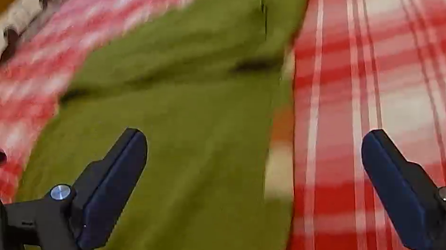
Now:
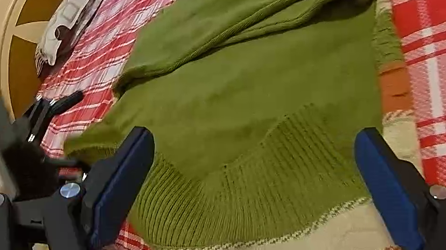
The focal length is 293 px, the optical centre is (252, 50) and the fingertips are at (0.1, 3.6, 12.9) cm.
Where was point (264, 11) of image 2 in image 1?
[196, 58]
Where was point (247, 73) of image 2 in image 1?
[174, 107]
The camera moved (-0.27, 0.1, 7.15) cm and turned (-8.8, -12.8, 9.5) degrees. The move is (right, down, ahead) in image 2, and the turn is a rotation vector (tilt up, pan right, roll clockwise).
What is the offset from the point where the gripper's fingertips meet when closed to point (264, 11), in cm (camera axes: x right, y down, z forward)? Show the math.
In image 1: (196, 58)
Lens distortion: small
Corrected for the turn = (196, 58) rotated by (8.8, 12.8, -9.5) degrees = (260, 17)
Shift in y = 17 − 11 = 6 px, too small to triangulate
Depth ≈ 30.4 cm
Right of the camera = (x − centre x) × depth ÷ focal length = (264 − 252) × 30.4 ÷ 293 = 1.2 cm
Down from the camera = (y − centre y) × depth ÷ focal length = (11 − 50) × 30.4 ÷ 293 = -4.0 cm
Offset = (right, down, depth) − fingertips = (1.2, -4.0, 30.4) − (0.1, 3.6, 12.9) = (1.1, -7.6, 17.5) cm
Between the fingers? no
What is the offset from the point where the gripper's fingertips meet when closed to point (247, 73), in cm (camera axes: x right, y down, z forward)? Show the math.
In image 1: (174, 107)
Lens distortion: small
Corrected for the turn = (174, 107) rotated by (8.8, 12.8, -9.5) degrees = (248, 66)
Shift in y = 66 − 73 = -7 px, too small to triangulate
Depth ≈ 27.4 cm
Right of the camera = (x − centre x) × depth ÷ focal length = (247 − 252) × 27.4 ÷ 293 = -0.5 cm
Down from the camera = (y − centre y) × depth ÷ focal length = (73 − 50) × 27.4 ÷ 293 = 2.2 cm
Offset = (right, down, depth) − fingertips = (-0.5, 2.2, 27.4) − (0.1, 3.6, 12.9) = (-0.6, -1.4, 14.5) cm
Between the fingers? no
